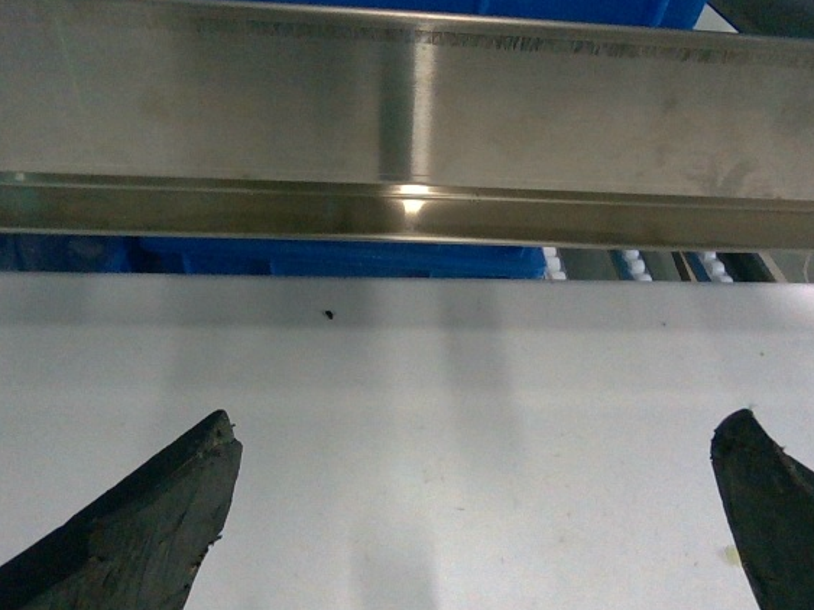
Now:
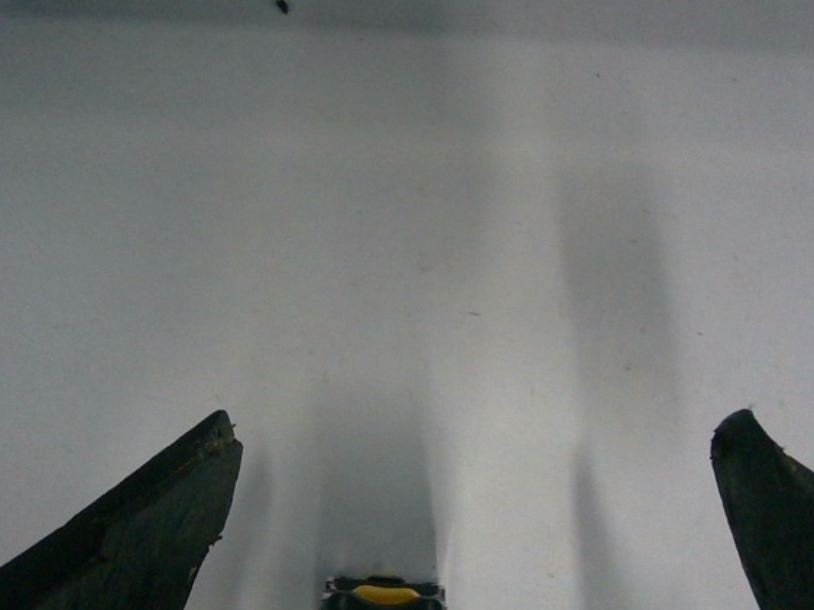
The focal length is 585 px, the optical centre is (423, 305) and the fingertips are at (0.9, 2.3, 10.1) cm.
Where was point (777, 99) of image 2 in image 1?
[634, 359]
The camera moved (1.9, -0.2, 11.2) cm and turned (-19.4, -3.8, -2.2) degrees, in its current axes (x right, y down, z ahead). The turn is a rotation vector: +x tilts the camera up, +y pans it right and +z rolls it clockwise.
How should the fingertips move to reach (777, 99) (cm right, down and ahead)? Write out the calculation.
Same point in image 1: (634, 359)
Lens distortion: small
Without the rotation = (634, 359) rotated by (19.4, 3.8, 2.2) degrees = (687, 166)
Shift in x = 687 − 777 = -90 px
Pixels from centre = 687 − 423 = 264 px
Depth = (focal length × move right − pixels from centre × move ahead) ÷ shift = (585 × 1.9 − 264 × 11.2) ÷ (-90) = (1111.5 − 2956.8) ÷ (-90) = -1845.3 ÷ (-90) = 20.5 cm
Right of the camera ≈ 12.5 cm
Down from the camera ≈ -7.4 cm
Offset = (right, down, depth) − fingertips = (12.5, -7.4, 20.5) − (0.9, 2.3, 10.1) = (11.6, -9.7, 10.4) cm
Would closing now pinch that exact spot? no
